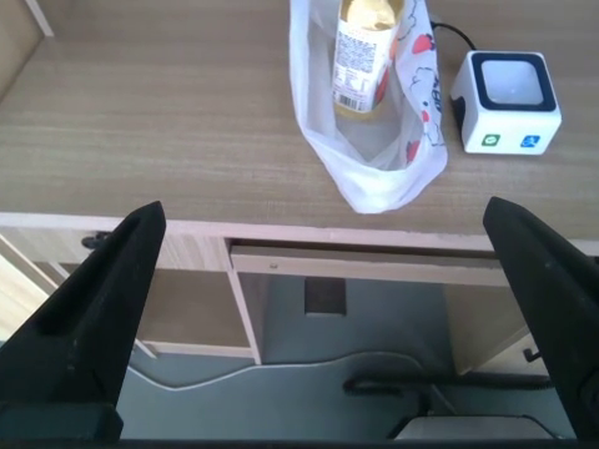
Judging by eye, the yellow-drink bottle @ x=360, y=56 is forty-seven centimetres from the camera.
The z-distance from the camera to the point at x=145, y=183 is forty-eight centimetres.
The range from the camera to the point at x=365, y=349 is one hundred twelve centimetres.
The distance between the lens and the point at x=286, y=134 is fifty-three centimetres.
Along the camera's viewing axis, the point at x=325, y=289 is one hundred twenty-one centimetres out.
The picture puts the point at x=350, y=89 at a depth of fifty-two centimetres.
